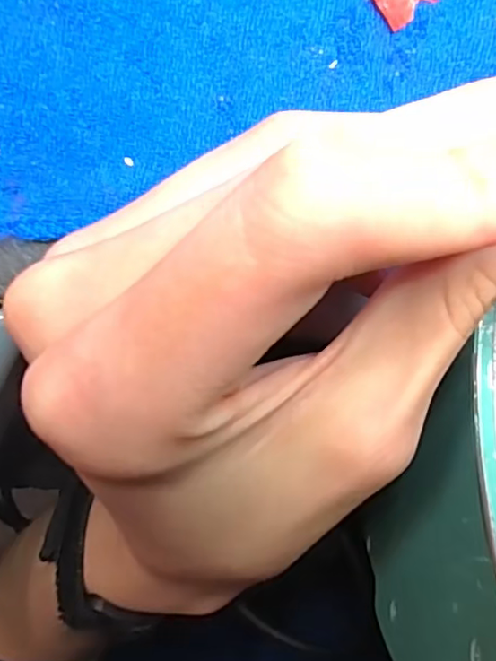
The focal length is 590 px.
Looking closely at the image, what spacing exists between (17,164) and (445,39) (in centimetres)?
11.3

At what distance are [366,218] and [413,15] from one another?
9.7 cm

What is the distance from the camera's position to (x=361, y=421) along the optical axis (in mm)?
110

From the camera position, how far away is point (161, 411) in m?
0.08

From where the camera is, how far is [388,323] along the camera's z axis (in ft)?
0.36

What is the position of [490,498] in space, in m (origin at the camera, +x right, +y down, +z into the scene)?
(0.053, 0.036, 0.128)

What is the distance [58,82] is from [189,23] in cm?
3.6

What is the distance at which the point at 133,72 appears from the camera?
0.14 meters

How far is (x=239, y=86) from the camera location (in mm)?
144

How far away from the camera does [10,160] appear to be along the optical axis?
0.497 feet

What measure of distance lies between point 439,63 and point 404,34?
0.01 meters

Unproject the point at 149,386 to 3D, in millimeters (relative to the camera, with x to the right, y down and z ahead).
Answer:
(-13, 7, 82)

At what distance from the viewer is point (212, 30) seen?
0.14 metres

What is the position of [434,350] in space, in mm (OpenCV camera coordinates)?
(35, 3, 107)

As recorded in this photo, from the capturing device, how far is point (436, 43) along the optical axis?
0.14 metres

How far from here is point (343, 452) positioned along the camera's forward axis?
11.1cm
